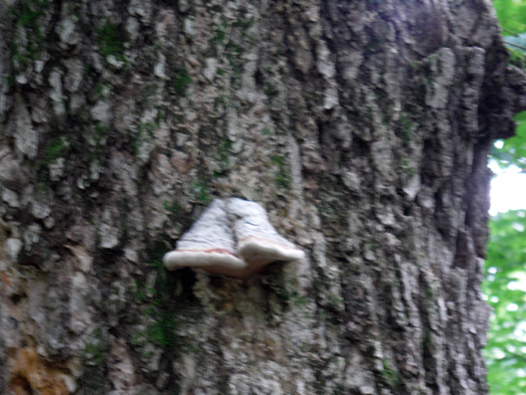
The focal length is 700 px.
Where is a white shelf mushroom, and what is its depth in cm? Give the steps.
Position in the image: (232, 241)
Endpoints: (165, 255), (302, 251)
Size in pixels = √((302 − 165)² + (255 − 251)²) = 137 px
Physical size ≈ 15.0 cm
Depth = focal length × physical size / size in pixels = 700 × 15.0 / 137 = 76.6 cm
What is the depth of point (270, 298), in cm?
81.1
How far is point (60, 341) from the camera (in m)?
0.80
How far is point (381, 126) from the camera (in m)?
0.91
